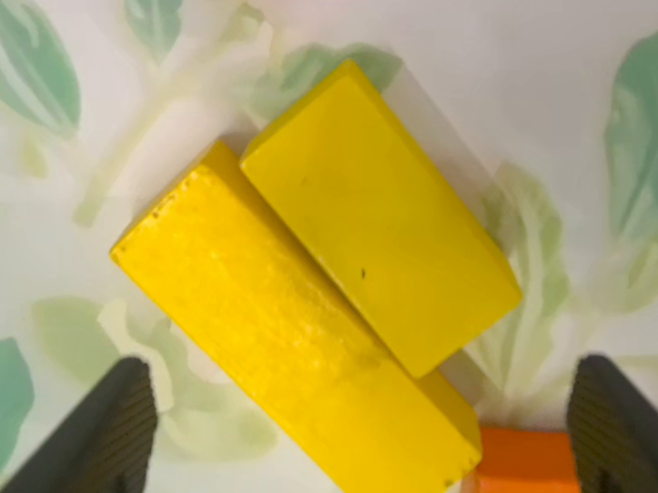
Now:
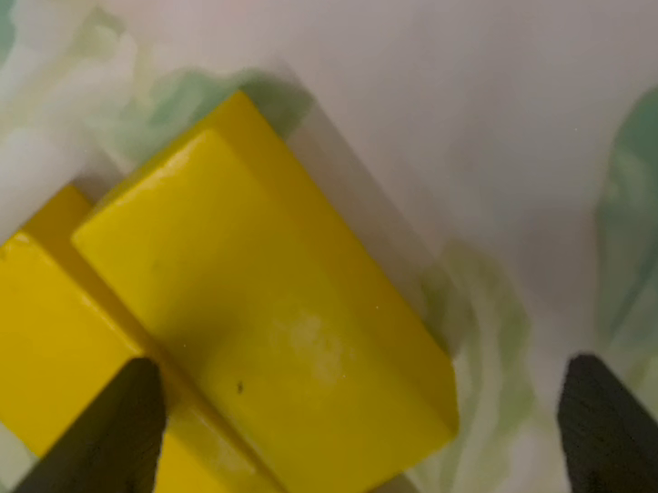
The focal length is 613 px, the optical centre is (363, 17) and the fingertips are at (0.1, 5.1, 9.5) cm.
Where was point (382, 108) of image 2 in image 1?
[452, 67]
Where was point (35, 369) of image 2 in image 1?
[204, 275]
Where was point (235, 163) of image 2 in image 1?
[365, 99]
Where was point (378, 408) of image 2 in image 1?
[464, 284]
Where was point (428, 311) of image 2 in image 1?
[488, 221]
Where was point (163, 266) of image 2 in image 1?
[309, 182]
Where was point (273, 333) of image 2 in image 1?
[389, 226]
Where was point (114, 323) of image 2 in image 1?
[269, 231]
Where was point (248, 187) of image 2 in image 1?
[374, 117]
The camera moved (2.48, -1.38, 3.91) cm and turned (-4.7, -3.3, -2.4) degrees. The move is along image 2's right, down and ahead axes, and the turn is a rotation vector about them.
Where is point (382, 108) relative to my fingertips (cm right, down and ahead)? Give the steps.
Same point in image 1: (452, 67)
Lens distortion: small
Corrected for the turn = (452, 67) rotated by (4.7, 3.3, 2.4) degrees = (487, 21)
Disparity in x = 487 - 382 = 105 px
Pixels from centre = 487 - 363 = 124 px
Depth = (focal length * move right - pixels from centre * move ahead) / disparity = (613 * 2.48 - 124 * 3.91) / 105 = (1520.24 - 484.84) / 105 = 1035.4 / 105 = 9.9 cm
Right of the camera = (x - centre x) * depth / focal length = (382 - 363) * 9.9 / 613 = 0.3 cm
Down from the camera = (y - centre y) * depth / focal length = (108 - 17) * 9.9 / 613 = 1.5 cm
From the fingertips = (right, down, depth) - fingertips = (0.3, 1.5, 9.9) - (0.1, 5.1, 9.5) = (0.2, -3.6, 0.4) cm
Between the fingers? no
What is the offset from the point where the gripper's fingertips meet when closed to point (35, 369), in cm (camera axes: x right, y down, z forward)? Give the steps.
Same point in image 1: (204, 275)
Lens distortion: small
Corrected for the turn = (204, 275) rotated by (4.7, 3.3, 2.4) degrees = (236, 209)
Disparity in x = 236 - 35 = 201 px
Pixels from centre = 236 - 363 = -127 px
Depth = (focal length * move right - pixels from centre * move ahead) / disparity = (613 * 2.48 - (-127) * 3.91) / 201 = (1520.24 - (-496.57)) / 201 = 2016.81 / 201 = 10.0 cm
Right of the camera: about -5.4 cm
Down from the camera: about 5.4 cm
From the fingertips = (right, down, depth) - fingertips = (-5.4, 5.4, 10.0) - (0.1, 5.1, 9.5) = (-5.5, 0.3, 0.5) cm
Between the fingers? no
